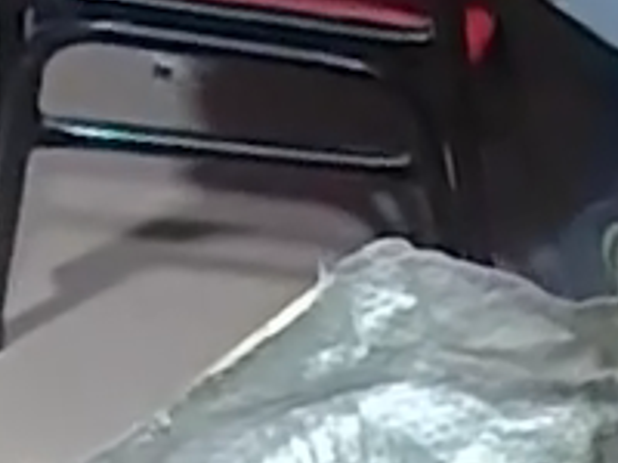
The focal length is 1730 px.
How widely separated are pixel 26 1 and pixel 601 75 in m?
0.387

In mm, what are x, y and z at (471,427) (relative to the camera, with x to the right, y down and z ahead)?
(48, 59, 514)

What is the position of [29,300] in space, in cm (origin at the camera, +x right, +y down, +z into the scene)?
(-19.6, 4.9, 125.0)

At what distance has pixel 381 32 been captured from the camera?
1012mm

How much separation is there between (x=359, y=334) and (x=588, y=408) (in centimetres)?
7.0

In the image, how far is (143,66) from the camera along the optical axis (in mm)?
1030

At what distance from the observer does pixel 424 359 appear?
0.504 meters

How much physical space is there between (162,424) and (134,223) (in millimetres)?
850

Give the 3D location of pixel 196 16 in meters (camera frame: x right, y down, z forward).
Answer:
(-0.063, -0.122, 1.002)

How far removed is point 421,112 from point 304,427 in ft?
1.829

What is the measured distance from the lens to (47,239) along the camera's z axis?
52.97 inches

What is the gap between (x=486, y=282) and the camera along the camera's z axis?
46.6 cm

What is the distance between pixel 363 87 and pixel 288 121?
0.195 ft

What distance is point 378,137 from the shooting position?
42.10 inches

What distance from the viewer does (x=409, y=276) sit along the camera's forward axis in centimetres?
47.8

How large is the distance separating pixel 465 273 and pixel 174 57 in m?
0.583

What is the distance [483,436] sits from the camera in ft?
1.687

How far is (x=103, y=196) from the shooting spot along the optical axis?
4.250 feet
